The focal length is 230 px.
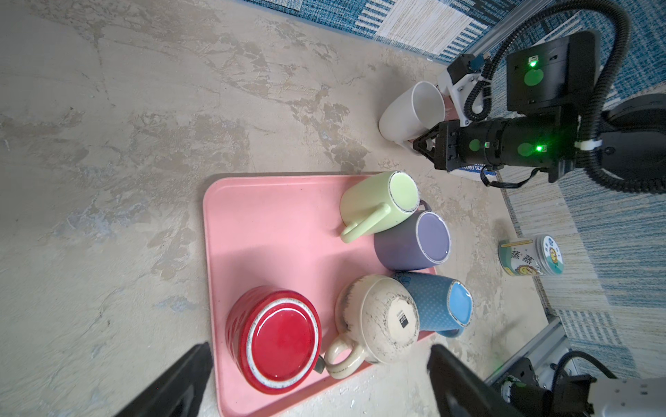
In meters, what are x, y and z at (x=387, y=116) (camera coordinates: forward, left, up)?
(0.452, -0.131, 0.154)

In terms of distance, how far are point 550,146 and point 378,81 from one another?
0.367 metres

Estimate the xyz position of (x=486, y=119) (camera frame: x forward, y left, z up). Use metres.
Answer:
(0.341, -0.246, 0.113)

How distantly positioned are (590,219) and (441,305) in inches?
21.41

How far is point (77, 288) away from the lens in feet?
0.755

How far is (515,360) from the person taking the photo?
0.485 m

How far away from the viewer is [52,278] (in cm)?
22.4

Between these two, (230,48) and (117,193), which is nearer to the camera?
(117,193)

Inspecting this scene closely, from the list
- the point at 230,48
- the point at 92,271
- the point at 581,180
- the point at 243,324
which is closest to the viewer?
the point at 243,324

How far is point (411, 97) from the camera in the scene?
39.5 centimetres

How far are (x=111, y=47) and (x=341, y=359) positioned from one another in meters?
0.493

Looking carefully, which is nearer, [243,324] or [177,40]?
[243,324]

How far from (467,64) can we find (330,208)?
0.922ft

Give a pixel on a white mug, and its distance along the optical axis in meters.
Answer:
(412, 111), 0.402 meters

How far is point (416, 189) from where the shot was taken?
1.080 ft

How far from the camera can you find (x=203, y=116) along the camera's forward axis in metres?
0.332

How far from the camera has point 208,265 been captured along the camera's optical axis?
0.272 meters

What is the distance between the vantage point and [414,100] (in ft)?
1.514
